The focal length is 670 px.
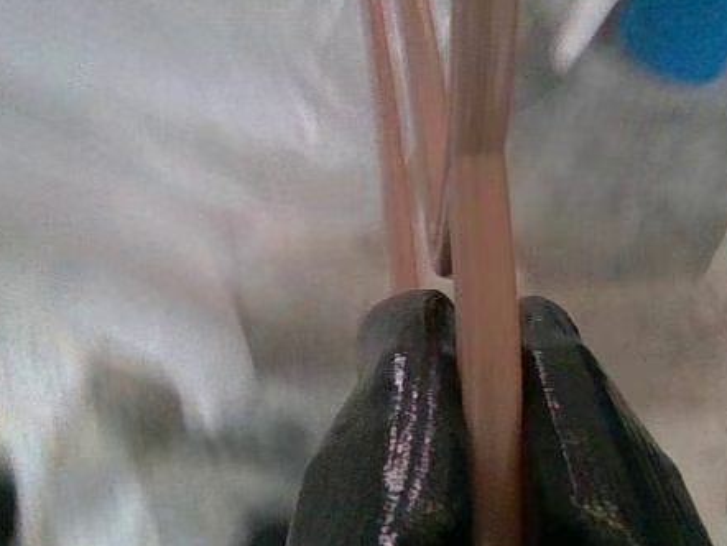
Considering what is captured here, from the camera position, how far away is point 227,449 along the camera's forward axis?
664 millimetres

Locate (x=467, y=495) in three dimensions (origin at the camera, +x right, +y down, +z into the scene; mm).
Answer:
(10, 21, 62)

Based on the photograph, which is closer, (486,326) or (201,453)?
(486,326)

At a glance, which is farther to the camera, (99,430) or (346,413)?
(99,430)

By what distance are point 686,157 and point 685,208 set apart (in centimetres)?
6.2

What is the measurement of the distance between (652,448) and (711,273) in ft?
2.46

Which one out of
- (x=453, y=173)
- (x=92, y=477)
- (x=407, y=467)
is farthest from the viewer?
(x=92, y=477)

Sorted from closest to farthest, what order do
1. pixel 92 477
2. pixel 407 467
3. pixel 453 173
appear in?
pixel 407 467, pixel 453 173, pixel 92 477

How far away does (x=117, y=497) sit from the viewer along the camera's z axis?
2.146 ft

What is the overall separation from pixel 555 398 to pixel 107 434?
0.68 meters

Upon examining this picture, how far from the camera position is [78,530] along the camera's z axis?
2.126 feet

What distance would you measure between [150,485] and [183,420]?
69mm

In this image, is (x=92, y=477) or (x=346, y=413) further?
(x=92, y=477)

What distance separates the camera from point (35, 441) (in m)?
0.67

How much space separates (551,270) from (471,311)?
0.67m

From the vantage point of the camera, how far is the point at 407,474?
59mm

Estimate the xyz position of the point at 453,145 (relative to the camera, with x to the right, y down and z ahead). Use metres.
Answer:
(0.012, -0.017, 0.087)

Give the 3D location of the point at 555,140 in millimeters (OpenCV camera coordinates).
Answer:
(217, -149, 742)

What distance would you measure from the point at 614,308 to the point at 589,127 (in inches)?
8.21

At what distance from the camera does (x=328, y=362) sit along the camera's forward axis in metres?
0.68

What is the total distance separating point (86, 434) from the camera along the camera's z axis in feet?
2.19

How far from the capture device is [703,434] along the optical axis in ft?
2.25

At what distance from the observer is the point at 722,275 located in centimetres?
71.9
